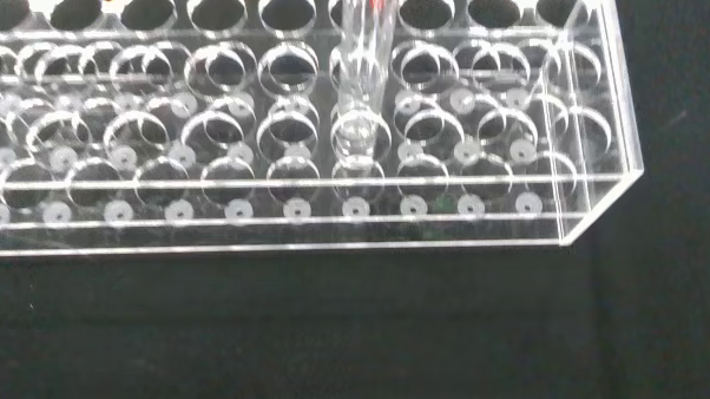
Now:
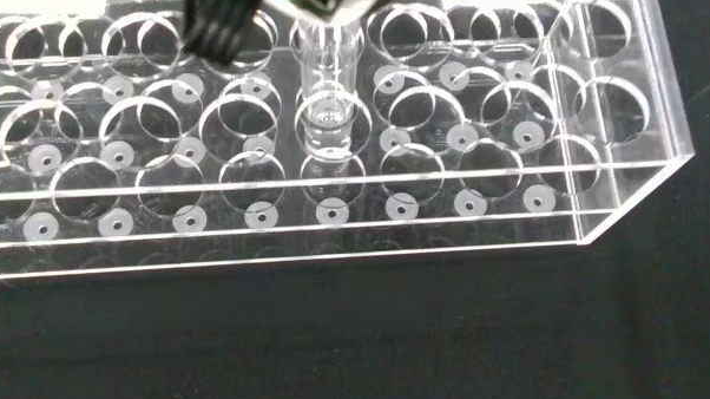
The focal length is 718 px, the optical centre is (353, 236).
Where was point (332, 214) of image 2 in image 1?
[355, 211]
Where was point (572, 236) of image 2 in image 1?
[555, 237]
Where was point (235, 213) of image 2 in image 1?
[276, 207]
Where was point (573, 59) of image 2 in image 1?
[560, 91]
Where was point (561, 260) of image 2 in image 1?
[545, 256]
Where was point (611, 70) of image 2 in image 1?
[587, 101]
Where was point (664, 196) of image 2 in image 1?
[635, 207]
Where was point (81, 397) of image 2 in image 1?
[147, 350]
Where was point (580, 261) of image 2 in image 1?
[562, 259]
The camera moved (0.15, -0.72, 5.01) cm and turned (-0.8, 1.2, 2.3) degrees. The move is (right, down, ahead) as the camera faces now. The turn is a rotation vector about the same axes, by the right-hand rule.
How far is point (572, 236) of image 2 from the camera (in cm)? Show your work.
Same point in image 1: (555, 237)
Lens distortion: small
Corrected for the turn = (555, 237) rotated by (0.8, -1.2, -2.3) degrees = (539, 219)
Disparity in x = 539 - 572 = -33 px
Pixels from centre = 539 - 353 = 186 px
Depth = (focal length * move right - pixels from centre * move ahead) / disparity = (718 * 0.15 - 186 * 5.01) / (-33) = (107.7 - 931.86) / (-33) = -824.16 / (-33) = 25.0 cm
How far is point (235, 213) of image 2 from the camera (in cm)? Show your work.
Same point in image 1: (276, 207)
Lens distortion: small
Corrected for the turn = (276, 207) rotated by (0.8, -1.2, -2.3) degrees = (259, 200)
Disparity in x = 259 - 235 = 24 px
Pixels from centre = 259 - 353 = -94 px
Depth = (focal length * move right - pixels from centre * move ahead) / disparity = (718 * 0.15 - (-94) * 5.01) / 24 = (107.7 - (-470.94)) / 24 = 578.64 / 24 = 24.1 cm
